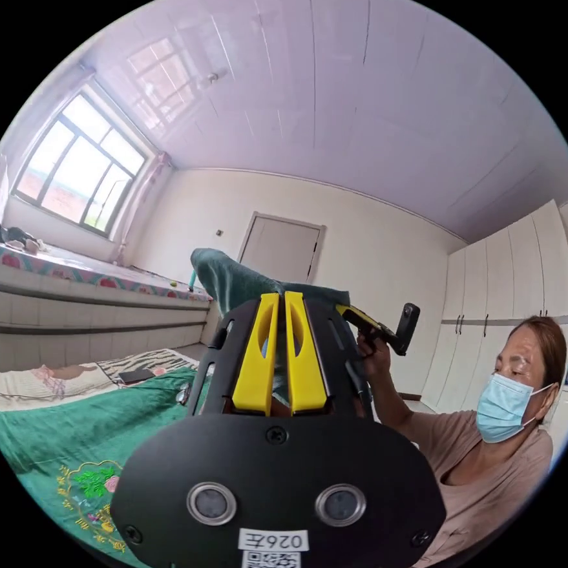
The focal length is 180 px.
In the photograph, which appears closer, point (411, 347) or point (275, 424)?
point (275, 424)

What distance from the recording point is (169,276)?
8.898 ft

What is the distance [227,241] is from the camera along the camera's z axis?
271.8cm

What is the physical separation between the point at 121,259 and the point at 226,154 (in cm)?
265.5

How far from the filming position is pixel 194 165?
9.643 feet

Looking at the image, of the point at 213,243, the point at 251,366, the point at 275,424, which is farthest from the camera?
the point at 213,243

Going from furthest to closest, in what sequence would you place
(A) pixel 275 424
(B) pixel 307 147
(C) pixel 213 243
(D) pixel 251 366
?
1. (C) pixel 213 243
2. (B) pixel 307 147
3. (D) pixel 251 366
4. (A) pixel 275 424

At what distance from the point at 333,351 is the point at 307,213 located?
286.4 cm

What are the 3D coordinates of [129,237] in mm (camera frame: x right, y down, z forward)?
(-2858, -918, 2604)

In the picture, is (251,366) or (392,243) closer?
(251,366)

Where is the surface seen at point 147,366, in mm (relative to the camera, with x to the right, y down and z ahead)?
(-692, 400, 699)

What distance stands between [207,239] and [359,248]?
7.792ft

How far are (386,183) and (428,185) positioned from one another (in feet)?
2.079

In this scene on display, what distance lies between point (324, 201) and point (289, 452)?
120.79 inches

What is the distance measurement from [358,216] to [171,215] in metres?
3.262

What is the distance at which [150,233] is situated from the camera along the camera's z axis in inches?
112.96

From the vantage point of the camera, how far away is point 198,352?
2144 millimetres

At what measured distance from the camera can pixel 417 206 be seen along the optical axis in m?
2.354

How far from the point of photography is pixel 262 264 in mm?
2619

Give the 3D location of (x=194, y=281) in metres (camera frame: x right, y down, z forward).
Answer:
(-1.308, -0.052, 2.491)

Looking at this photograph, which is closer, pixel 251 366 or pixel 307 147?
pixel 251 366

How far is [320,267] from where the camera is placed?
101.01 inches

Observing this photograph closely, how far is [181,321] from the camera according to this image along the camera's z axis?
198.8 cm
